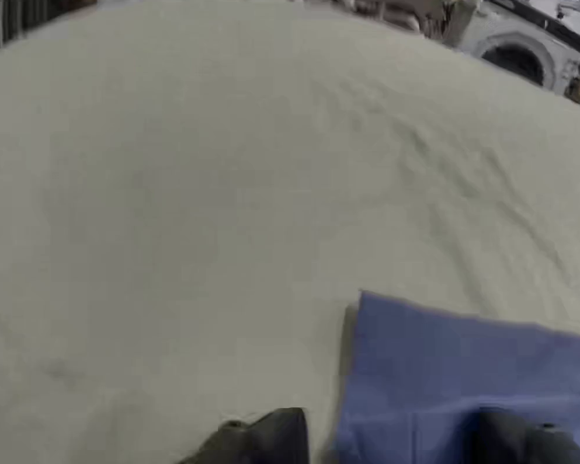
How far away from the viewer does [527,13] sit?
1.000 metres

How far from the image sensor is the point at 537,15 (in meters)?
0.986

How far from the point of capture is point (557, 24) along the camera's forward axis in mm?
968

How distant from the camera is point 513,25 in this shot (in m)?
1.066

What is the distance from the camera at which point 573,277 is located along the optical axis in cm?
20.1

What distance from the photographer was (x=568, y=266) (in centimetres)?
20.8

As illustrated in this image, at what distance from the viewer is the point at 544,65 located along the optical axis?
1.128 meters

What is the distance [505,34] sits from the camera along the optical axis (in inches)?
43.99
